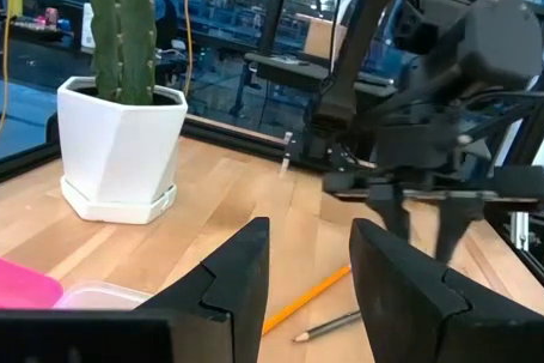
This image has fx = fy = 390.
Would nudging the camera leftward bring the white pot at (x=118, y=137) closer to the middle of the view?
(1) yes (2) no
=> 1
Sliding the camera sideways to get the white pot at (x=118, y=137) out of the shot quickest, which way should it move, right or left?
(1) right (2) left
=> 1
